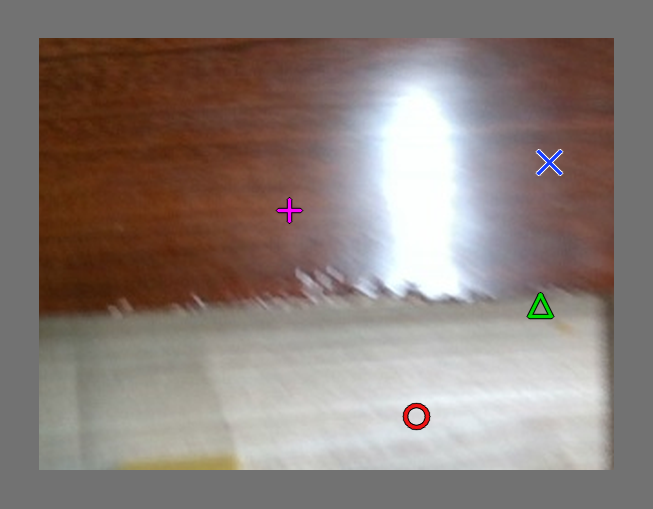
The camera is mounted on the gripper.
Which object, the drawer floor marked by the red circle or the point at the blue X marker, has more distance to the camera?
The drawer floor marked by the red circle
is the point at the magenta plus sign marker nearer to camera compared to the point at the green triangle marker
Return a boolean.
True
